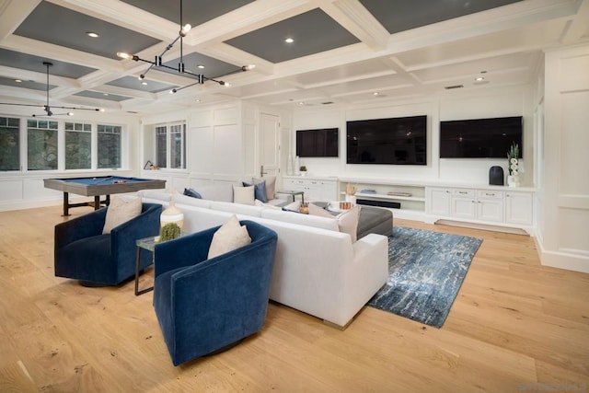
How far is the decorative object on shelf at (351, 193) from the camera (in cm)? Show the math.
Opposite edges: (353, 184), (353, 205)
True span: about 35.2 cm
Span in pixels = 205 - 184 = 21 px
Focal length: about 320 px
Depth = focal length * true span / span in pixels = 320 * 35.2 / 21 = 536.4 cm
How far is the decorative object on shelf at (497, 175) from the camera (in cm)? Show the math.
Opposite edges: (496, 165), (496, 185)
True span: about 35.2 cm
Span in pixels = 185 - 165 = 20 px
Depth = focal length * true span / span in pixels = 320 * 35.2 / 20 = 563.2 cm
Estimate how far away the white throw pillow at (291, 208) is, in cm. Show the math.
Opposite edges: (282, 209), (300, 212)
True span: about 18.0 cm
Span in pixels = sqrt((300 - 282)^2 + (212 - 209)^2) = 18 px
Depth = focal length * true span / span in pixels = 320 * 18.0 / 18 = 320.0 cm
